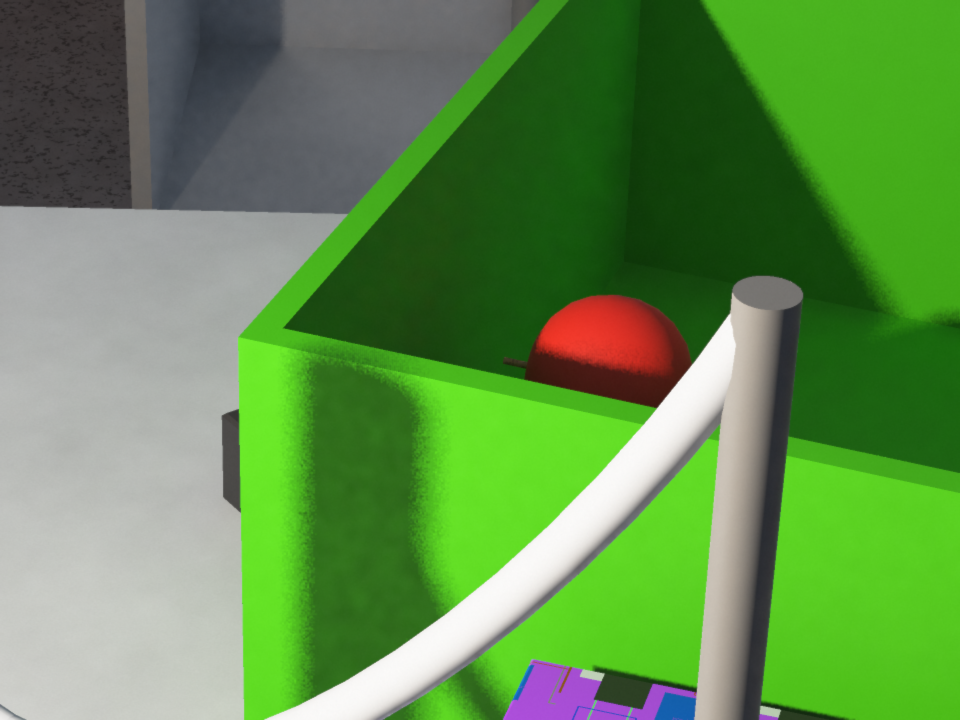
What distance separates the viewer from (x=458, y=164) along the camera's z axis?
3.229ft

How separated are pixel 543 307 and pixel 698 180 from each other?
0.120 m

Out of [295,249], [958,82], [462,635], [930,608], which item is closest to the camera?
[462,635]

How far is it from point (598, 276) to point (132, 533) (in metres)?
0.261

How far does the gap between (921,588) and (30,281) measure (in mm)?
537

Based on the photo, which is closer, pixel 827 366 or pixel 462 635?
pixel 462 635

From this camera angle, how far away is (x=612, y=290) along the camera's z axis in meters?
1.220

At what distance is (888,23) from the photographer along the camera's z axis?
1145 millimetres

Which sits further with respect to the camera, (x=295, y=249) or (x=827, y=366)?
(x=295, y=249)

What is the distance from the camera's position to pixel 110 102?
3.517m

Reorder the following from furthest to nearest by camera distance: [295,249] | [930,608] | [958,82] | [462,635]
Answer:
[295,249]
[958,82]
[930,608]
[462,635]

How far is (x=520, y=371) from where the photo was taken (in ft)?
3.665

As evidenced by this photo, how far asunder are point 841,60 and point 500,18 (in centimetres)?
96.6

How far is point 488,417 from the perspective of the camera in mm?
826

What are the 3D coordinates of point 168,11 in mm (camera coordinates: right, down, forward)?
(-214, -239, 1900)

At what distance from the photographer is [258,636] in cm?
89.9

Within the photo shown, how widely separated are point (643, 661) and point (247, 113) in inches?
47.99

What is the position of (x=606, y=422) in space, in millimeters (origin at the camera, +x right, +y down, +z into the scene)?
(37, 18, 812)

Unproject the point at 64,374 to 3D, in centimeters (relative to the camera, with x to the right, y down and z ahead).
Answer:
(-17.3, 0.6, 115.0)

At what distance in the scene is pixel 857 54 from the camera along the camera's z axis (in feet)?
3.793

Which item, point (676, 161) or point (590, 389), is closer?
point (590, 389)

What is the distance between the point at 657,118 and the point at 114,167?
2223mm

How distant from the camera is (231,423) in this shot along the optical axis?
104.8cm
